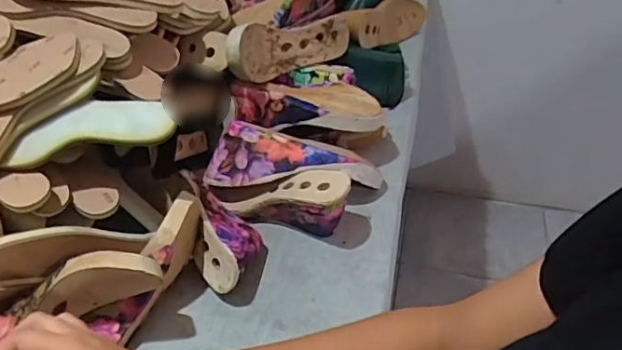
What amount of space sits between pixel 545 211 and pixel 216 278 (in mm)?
1379

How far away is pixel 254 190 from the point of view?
74.6 centimetres

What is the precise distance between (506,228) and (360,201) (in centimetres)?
106.2

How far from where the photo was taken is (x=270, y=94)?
0.794 metres

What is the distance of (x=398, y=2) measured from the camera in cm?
105.2

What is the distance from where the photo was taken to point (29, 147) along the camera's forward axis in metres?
0.584

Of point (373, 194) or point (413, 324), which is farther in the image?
point (373, 194)

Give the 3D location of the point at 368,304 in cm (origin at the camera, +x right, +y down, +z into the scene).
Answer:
(6.9, 15.8, 67.5)

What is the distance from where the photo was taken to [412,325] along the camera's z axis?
39.1 cm

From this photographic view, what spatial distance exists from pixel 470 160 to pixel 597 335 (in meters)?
1.569

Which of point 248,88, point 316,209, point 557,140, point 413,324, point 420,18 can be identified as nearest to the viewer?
point 413,324

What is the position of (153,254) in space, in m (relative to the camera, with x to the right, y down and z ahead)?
(-0.181, 0.091, 0.611)

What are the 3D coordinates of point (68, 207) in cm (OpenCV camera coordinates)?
(-28.5, 3.8, 61.7)

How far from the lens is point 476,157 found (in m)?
1.937

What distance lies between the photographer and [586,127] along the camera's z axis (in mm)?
1983

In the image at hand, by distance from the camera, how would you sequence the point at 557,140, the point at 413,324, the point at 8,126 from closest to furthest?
1. the point at 413,324
2. the point at 8,126
3. the point at 557,140

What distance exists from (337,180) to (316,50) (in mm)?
249

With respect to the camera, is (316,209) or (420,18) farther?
(420,18)

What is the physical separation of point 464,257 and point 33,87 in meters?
1.395

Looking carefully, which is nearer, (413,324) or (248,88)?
(413,324)

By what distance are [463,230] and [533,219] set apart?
8.32 inches

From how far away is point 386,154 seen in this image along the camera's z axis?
33.69 inches

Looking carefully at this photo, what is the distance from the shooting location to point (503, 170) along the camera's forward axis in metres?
2.033
